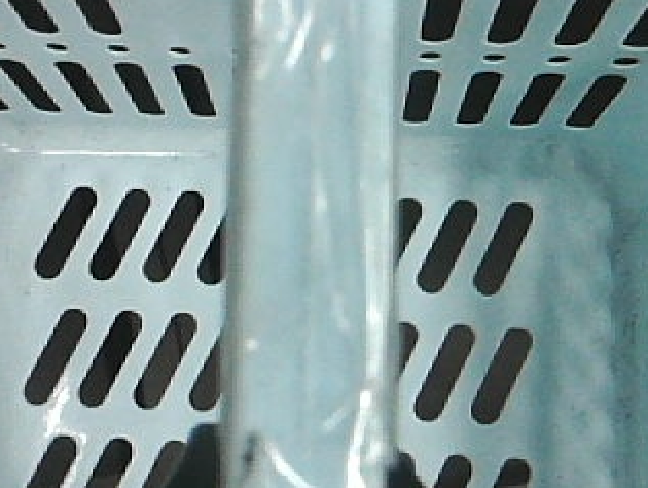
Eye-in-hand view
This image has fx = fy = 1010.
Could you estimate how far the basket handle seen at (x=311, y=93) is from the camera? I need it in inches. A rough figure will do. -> 4 inches.
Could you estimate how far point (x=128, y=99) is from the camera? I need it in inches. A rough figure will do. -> 12 inches.
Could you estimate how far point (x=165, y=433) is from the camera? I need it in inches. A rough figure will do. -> 13 inches.
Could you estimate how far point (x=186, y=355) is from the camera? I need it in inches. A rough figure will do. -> 13 inches.
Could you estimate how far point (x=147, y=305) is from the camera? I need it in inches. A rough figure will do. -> 13 inches.
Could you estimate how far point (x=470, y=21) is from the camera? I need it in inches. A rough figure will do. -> 10 inches.
